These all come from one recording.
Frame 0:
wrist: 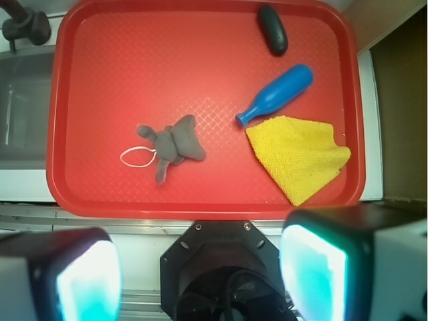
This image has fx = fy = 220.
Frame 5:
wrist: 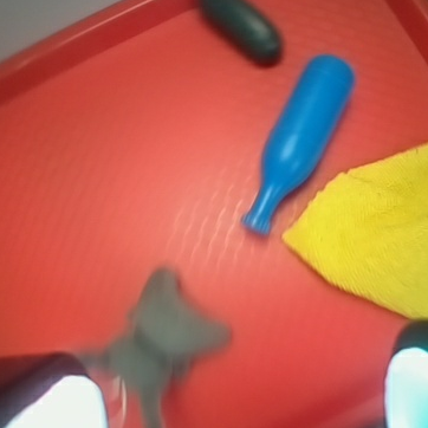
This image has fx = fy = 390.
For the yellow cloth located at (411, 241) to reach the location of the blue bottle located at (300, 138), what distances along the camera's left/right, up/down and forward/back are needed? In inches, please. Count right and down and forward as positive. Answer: [-2.2, -2.4, 0.8]
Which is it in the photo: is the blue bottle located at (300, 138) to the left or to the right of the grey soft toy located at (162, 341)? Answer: right
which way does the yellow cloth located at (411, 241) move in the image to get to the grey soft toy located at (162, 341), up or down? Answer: down
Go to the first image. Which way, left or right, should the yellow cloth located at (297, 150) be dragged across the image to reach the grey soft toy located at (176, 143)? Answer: left
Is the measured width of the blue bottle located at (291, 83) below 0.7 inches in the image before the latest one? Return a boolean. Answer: false
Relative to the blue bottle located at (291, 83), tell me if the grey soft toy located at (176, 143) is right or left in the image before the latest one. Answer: left
